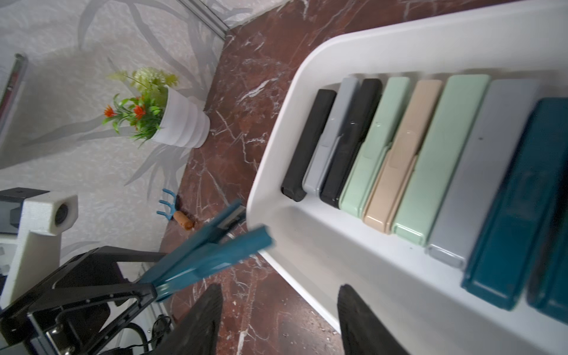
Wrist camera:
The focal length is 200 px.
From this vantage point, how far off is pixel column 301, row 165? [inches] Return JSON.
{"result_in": 10.4}

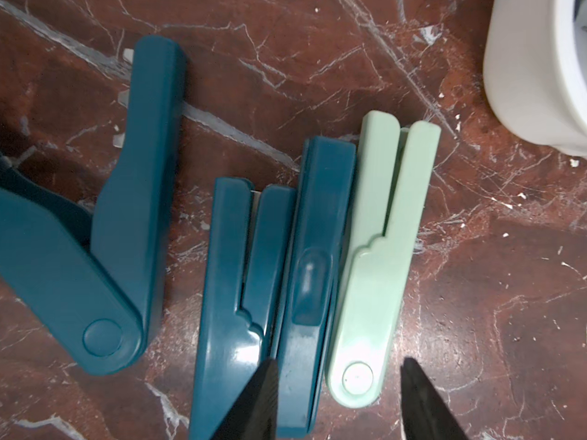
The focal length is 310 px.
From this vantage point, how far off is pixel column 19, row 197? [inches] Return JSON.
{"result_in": 5.7}

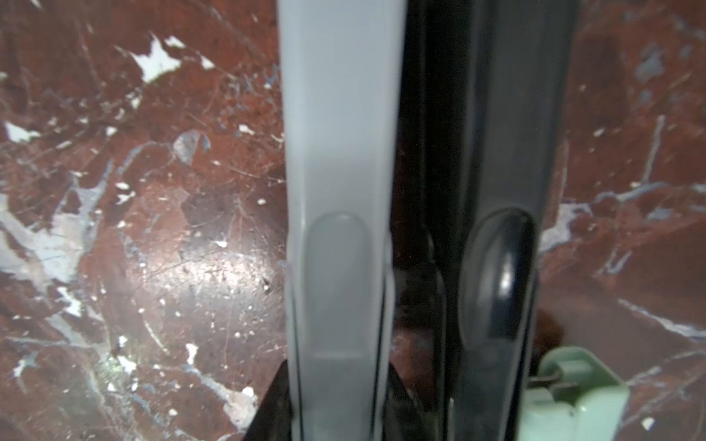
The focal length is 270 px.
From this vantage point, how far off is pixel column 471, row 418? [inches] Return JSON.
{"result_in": 3.3}

